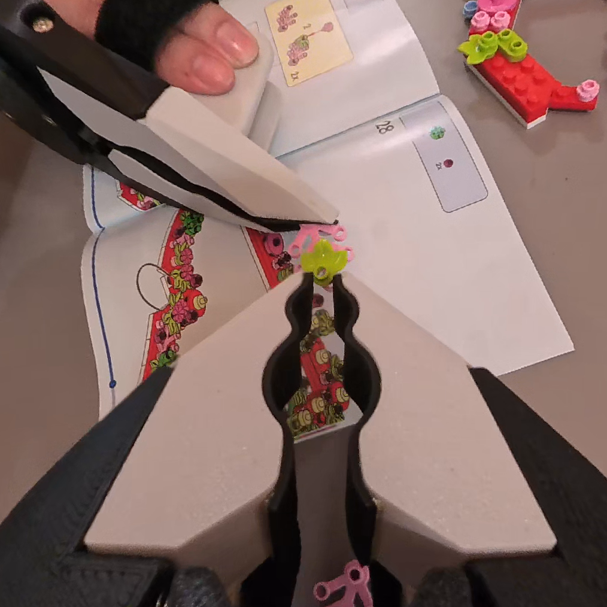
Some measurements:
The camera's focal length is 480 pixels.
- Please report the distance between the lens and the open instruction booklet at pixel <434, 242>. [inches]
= 7.0
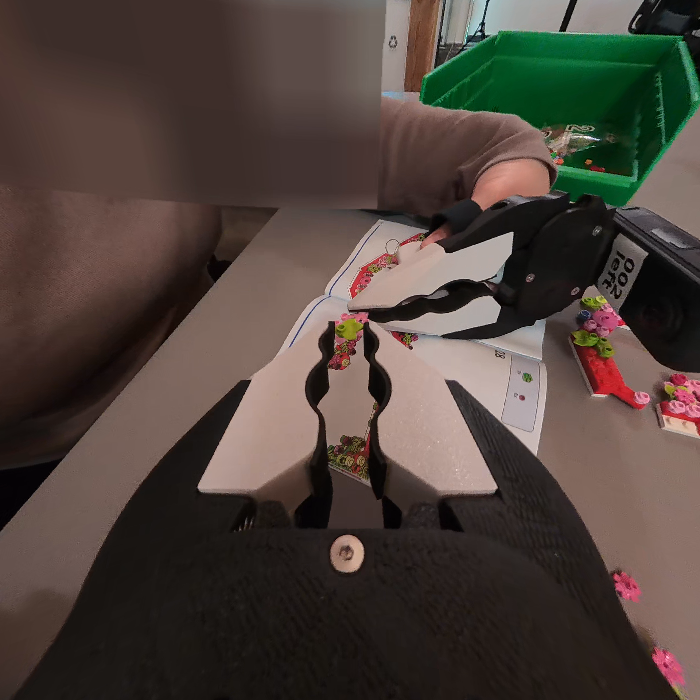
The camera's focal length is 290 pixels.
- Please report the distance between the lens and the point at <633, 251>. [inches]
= 6.2
